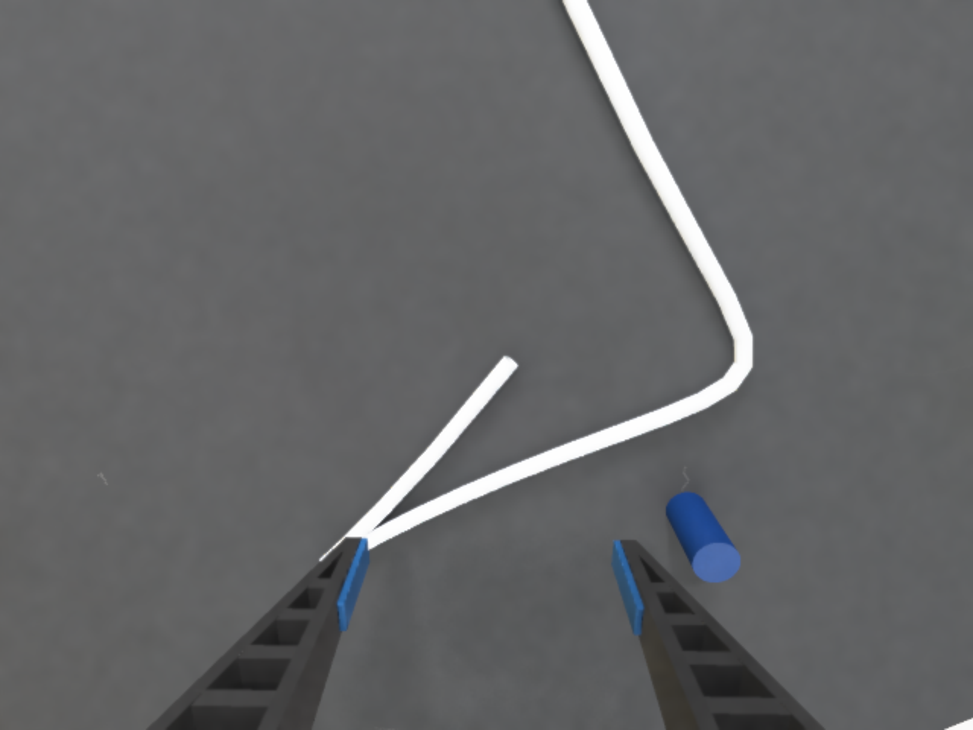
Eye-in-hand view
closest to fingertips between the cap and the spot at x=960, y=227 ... cap
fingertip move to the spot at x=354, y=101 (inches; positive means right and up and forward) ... (-1.6, +4.7, +1.9)
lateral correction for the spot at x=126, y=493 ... left
